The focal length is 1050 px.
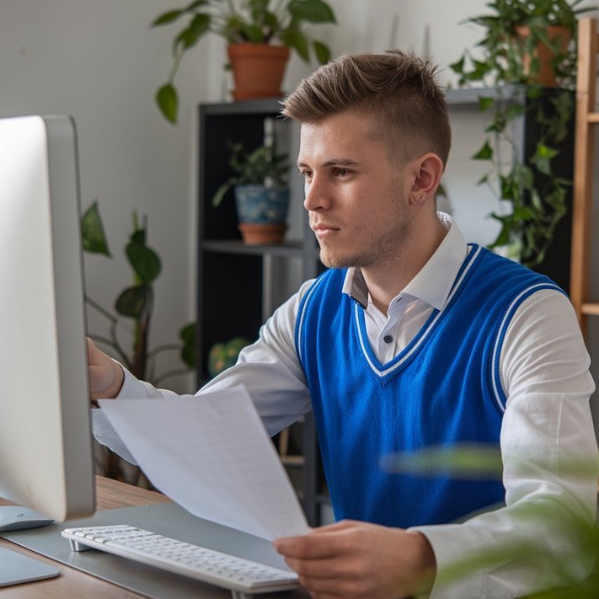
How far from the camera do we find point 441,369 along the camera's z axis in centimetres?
158

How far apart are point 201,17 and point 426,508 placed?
2.34m

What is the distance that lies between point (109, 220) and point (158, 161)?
11.6 inches

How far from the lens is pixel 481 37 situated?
3.07 m

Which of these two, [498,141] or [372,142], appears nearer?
[372,142]

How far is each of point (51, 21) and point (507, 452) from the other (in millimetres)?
2740

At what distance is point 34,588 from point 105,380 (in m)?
0.43

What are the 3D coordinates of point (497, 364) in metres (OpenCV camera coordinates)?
(0.29, 0.09, 1.52)

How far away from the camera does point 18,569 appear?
1188 mm

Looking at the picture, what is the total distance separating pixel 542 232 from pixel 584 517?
2307 mm

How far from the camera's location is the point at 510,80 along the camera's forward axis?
2726 millimetres

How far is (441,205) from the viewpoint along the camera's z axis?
324cm

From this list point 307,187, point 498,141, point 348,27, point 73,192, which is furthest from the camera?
point 348,27

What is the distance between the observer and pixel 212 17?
353 centimetres

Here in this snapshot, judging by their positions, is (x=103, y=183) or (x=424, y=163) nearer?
(x=424, y=163)

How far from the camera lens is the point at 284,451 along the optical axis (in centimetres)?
353

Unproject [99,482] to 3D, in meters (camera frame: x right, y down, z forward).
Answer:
(-0.32, 0.29, 1.66)

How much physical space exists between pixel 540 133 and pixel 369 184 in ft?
3.76

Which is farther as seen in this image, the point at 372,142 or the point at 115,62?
the point at 115,62

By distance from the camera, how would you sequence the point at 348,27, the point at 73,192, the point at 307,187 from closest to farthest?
the point at 73,192
the point at 307,187
the point at 348,27

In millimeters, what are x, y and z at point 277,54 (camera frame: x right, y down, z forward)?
(-72, -802, 3426)

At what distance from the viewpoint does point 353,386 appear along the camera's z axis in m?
1.69

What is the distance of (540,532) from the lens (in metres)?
1.16
